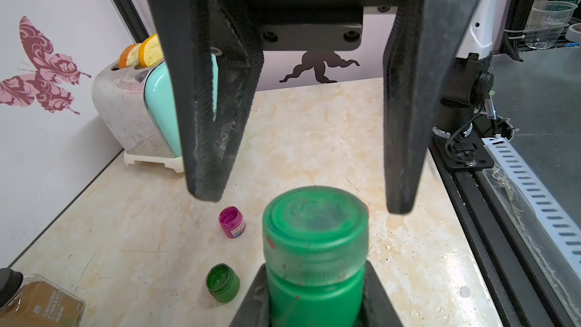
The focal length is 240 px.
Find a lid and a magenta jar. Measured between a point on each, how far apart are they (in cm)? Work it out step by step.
Lid: pixel (314, 219), depth: about 7.2 cm
Magenta jar: pixel (231, 219), depth: about 37.7 cm
Gap in the image plane: about 15.5 cm
Depth gap = 37.7 - 7.2 = 30.5 cm
Distance = sqrt(gap in the image plane^2 + depth gap^2) = sqrt(15.5^2 + 30.5^2) = 34.2 cm
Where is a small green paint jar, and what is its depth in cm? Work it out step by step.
Location: (222, 277)
Opposite edges: (210, 270), (235, 295)
Apparent span = sqrt((235 - 210)^2 + (295 - 270)^2) = 35 px
True span: about 4.3 cm
Depth = focal length * true span / apparent span = 240 * 4.3 / 35 = 29.5 cm
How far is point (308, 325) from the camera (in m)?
0.069
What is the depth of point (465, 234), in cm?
33.3
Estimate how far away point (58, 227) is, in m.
0.451
